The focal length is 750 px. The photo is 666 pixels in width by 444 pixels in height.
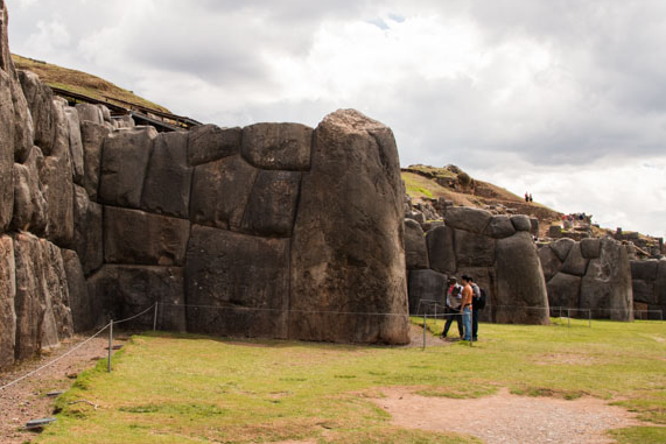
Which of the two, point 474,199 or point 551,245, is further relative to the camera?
point 474,199

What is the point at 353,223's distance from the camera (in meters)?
16.5

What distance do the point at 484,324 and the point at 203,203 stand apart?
34.8 ft

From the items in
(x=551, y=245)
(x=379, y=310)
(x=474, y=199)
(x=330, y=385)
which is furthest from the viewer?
(x=474, y=199)

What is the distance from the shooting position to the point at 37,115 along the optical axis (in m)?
14.3

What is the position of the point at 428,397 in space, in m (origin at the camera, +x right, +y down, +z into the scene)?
(1.27, 2.36, 10.51)

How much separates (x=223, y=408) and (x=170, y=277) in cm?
896

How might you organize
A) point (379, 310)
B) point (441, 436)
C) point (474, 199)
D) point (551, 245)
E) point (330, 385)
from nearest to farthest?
point (441, 436) → point (330, 385) → point (379, 310) → point (551, 245) → point (474, 199)

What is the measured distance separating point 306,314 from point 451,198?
46517mm

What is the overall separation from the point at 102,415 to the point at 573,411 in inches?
226

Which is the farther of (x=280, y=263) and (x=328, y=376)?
(x=280, y=263)

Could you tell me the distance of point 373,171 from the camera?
1671 centimetres

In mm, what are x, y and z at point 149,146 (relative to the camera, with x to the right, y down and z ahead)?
(-4496, -1855, 18007)

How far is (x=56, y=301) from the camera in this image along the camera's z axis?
1482 cm

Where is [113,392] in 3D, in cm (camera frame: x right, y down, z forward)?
(-283, 219, 963)

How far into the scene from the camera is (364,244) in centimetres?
1650

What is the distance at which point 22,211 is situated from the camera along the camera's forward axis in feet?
41.9

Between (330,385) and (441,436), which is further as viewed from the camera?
(330,385)

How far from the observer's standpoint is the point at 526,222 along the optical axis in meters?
25.5

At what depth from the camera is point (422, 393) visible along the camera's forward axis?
1081cm

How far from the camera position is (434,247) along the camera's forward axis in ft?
83.8

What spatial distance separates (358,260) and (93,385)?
771cm

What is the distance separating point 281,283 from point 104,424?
9190 millimetres
